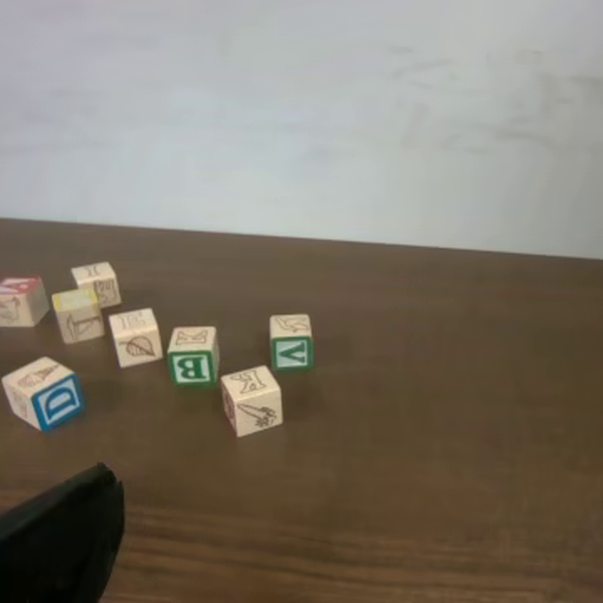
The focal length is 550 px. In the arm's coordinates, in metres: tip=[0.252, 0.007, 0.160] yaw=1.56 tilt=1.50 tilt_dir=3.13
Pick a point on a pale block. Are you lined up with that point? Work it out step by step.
Pale block: pixel (248, 386)
Spot straight below the gripper: below the image
Error right in the image ≈ -0.077 m
Error up in the image ≈ 0.207 m
Image right, in the arm's axes = (cos(yaw), sin(yaw)) = (cos(1.56), sin(1.56)) = (0.011, 1.000)
Image up, in the arm's axes = (-sin(yaw), cos(yaw)) = (-1.000, 0.011)
Move = error right · image right + error up · image up = -0.077 · (0.011, 1.000) + 0.207 · (-1.000, 0.011) = (-0.208, -0.075) m
Goal = tip + move = (0.252, 0.007) + (-0.208, -0.075) = (0.044, -0.068) m
Distance to move = √((-0.208)² + (-0.075)²) = 0.221 m
Lined up (within 0.02 m)? 0.221 ≥ 0.02, so no
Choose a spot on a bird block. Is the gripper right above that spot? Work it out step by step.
Bird block: pixel (41, 386)
Spot straight below the gripper: below the image
Error right in the image ≈ -0.203 m
Error up in the image ≈ 0.198 m
Image right, in the arm's axes = (cos(yaw), sin(yaw)) = (cos(1.56), sin(1.56)) = (0.011, 1.000)
Image up, in the arm's axes = (-sin(yaw), cos(yaw)) = (-1.000, 0.011)
Move = error right · image right + error up · image up = -0.203 · (0.011, 1.000) + 0.198 · (-1.000, 0.011) = (-0.200, -0.201) m
Goal = tip + move = (0.252, 0.007) + (-0.200, -0.201) = (0.052, -0.194) m
Distance to move = √((-0.200)² + (-0.201)²) = 0.284 m
Lined up (within 0.02 m)? 0.284 ≥ 0.02, so no
